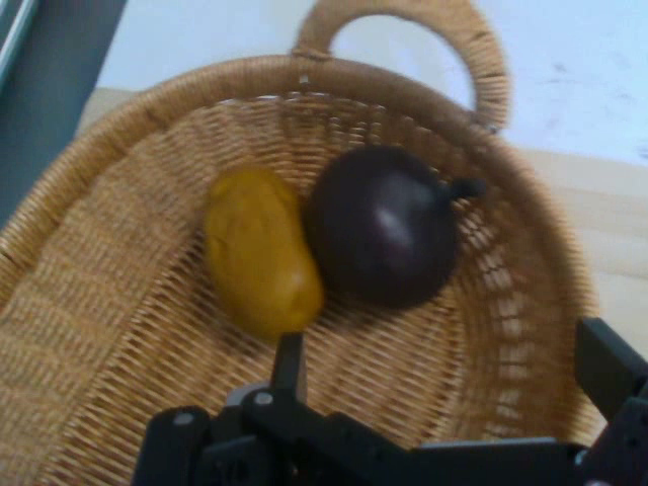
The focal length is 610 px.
how far is the spot at (73, 199) from the spot at (52, 366) in real life
In millimetres, please.
83 mm

Give a pixel on a yellow fruit, and its distance along the optical axis in millimetres. (Use "null" if it's out of view.)
(258, 254), 281 mm

Checking: how far is the purple fruit from my camera right now? In millimetres, please. (Use "null" if it's out of view.)
270 mm

